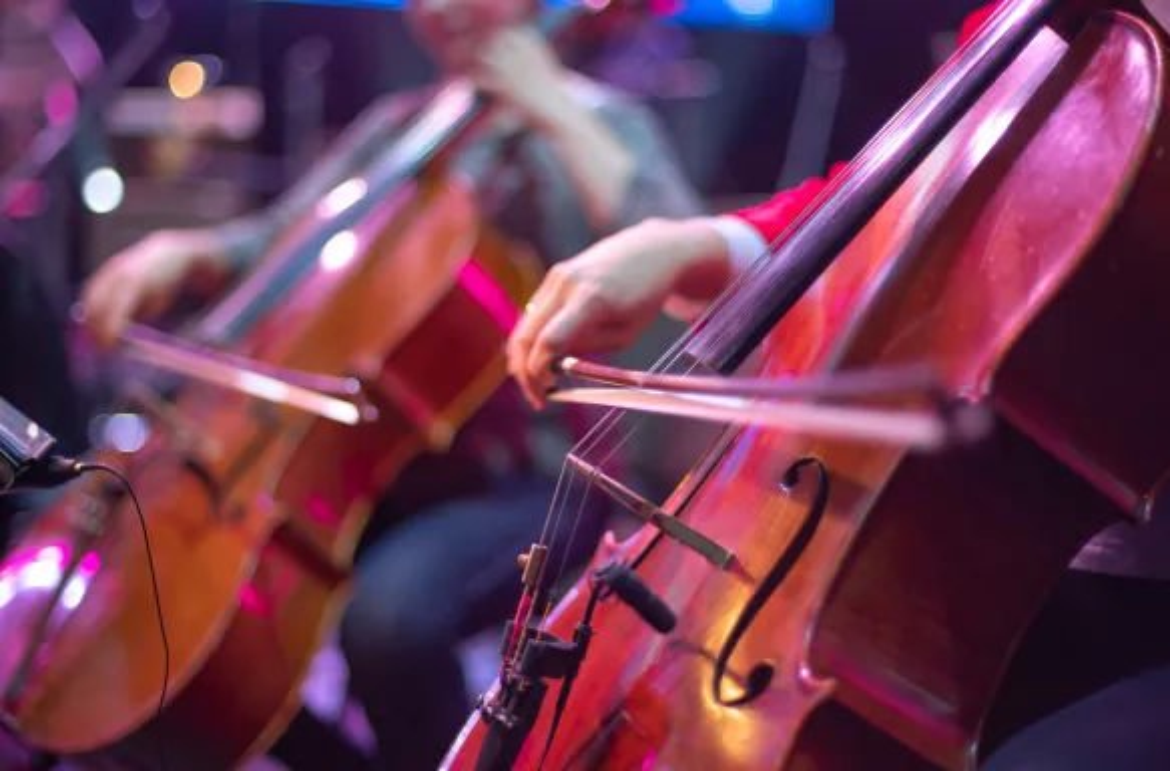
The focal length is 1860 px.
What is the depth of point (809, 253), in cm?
101.9
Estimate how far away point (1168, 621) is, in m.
1.058
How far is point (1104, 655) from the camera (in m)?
1.060
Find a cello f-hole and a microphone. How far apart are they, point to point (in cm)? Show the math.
Cello f-hole: at (769, 587), depth ≈ 98.2 cm
Microphone: at (637, 597), depth ≈ 97.5 cm
Offset across the image ≈ 7.0 cm
Depth offset = 98.2 - 97.5 = 0.7 cm
Total distance = sqrt(offset across the image^2 + depth offset^2) = sqrt(7.0^2 + 0.7^2) = 7.0 cm
